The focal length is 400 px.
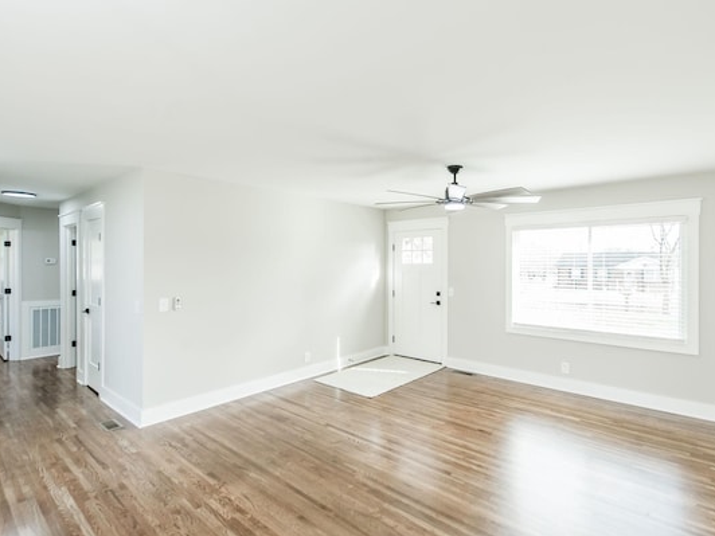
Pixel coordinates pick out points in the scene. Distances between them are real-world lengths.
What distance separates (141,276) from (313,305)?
2.26m

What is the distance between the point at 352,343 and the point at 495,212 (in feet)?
9.48

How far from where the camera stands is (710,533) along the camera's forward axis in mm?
2250

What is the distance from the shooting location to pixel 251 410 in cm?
440

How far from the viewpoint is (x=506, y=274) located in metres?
5.36

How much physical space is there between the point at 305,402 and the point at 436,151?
121 inches

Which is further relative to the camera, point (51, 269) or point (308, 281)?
point (51, 269)

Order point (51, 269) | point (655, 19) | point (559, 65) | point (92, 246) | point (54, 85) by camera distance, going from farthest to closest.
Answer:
point (51, 269)
point (92, 246)
point (54, 85)
point (559, 65)
point (655, 19)

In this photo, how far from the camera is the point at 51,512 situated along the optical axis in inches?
106

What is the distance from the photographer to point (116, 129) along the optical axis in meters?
2.94

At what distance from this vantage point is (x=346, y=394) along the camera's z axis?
191 inches

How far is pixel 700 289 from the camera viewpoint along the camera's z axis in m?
3.93

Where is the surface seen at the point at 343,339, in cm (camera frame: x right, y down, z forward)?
(-20, 108, 613)

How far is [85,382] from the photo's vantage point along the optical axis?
211 inches

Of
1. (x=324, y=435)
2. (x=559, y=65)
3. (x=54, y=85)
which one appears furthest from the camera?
(x=324, y=435)

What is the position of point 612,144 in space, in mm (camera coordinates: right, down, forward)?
(2014, -976, 3048)

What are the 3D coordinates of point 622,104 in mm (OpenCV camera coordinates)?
(1575, -971, 2282)

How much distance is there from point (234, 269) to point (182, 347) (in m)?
1.01

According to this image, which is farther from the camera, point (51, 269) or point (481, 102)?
point (51, 269)

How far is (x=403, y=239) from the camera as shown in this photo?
6.63 meters

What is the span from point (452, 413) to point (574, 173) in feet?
9.21

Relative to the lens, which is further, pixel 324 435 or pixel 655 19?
pixel 324 435

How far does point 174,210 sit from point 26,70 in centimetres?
224
